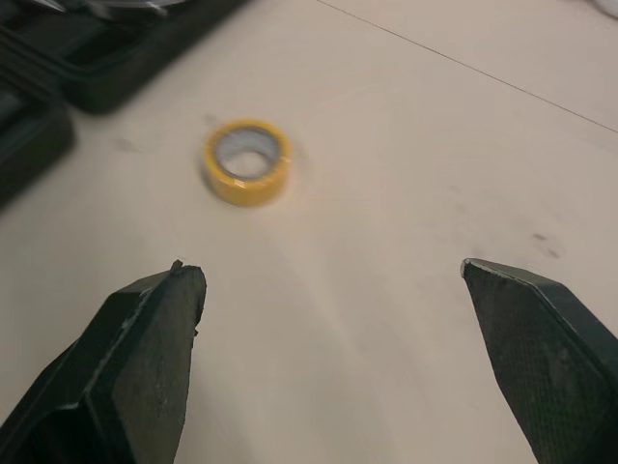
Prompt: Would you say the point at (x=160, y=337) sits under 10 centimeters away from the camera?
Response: yes

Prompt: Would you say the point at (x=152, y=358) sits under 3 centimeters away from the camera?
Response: no

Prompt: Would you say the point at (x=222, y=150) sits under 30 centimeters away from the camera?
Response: yes

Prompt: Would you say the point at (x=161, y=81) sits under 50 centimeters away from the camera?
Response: yes

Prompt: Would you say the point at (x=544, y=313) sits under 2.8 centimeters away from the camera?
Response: no

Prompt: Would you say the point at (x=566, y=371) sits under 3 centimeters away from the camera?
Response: no

